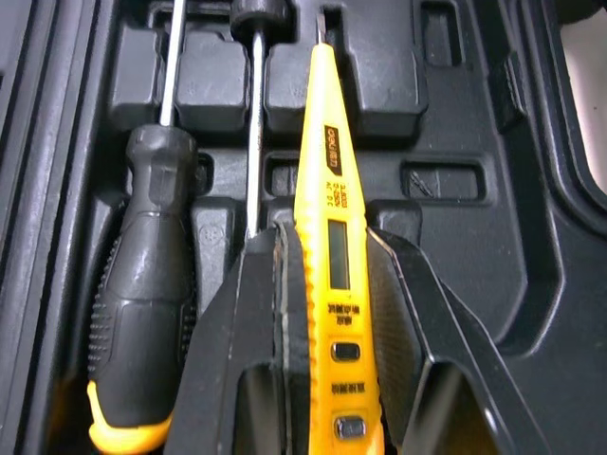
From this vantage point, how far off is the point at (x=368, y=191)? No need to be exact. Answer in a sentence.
The point at (x=368, y=191) sits about 0.12 m away.

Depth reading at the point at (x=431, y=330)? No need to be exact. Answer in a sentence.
Its depth is about 0.06 m.

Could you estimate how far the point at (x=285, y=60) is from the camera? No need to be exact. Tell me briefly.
Depth: 0.12 m.

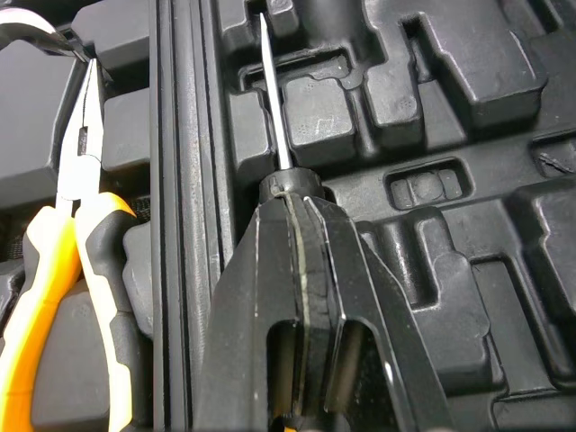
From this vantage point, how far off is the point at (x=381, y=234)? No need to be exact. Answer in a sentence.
The point at (x=381, y=234) sits about 0.10 m away.

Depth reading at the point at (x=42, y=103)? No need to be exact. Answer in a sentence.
Its depth is about 0.14 m.

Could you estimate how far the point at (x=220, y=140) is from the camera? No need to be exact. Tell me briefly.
Depth: 0.11 m.

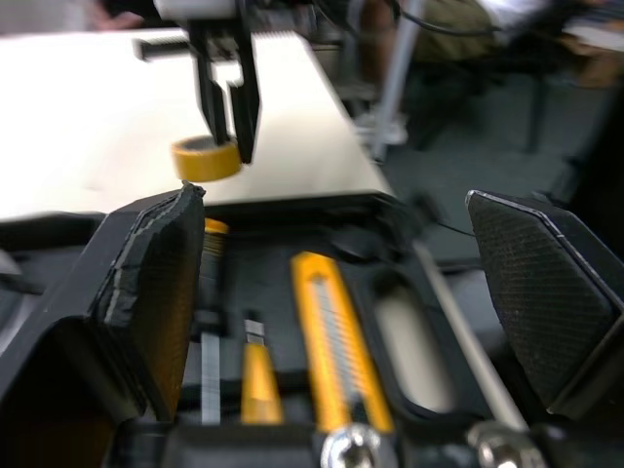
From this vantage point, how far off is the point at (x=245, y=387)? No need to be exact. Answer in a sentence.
The point at (x=245, y=387) sits about 0.20 m away.

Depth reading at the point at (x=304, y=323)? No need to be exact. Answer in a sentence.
Its depth is about 0.23 m.

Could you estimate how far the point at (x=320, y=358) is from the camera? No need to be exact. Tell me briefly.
Depth: 0.21 m.

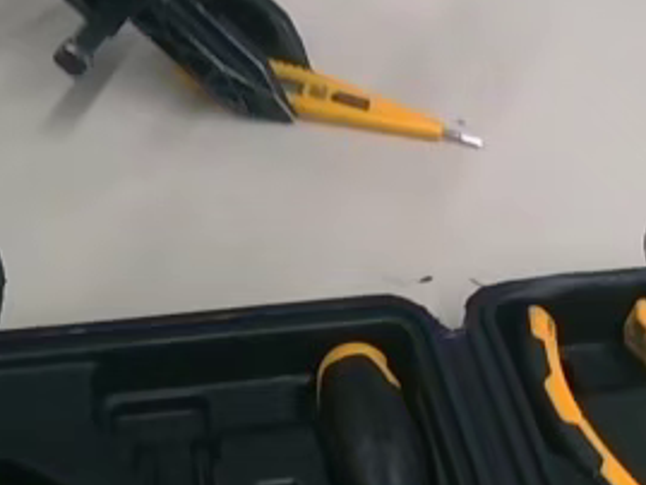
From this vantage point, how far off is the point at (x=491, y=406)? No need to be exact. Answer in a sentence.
The point at (x=491, y=406) sits about 0.26 m away.

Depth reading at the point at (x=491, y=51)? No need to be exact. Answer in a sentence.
Its depth is about 0.41 m.

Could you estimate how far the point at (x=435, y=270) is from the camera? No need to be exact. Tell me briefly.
Depth: 0.32 m.

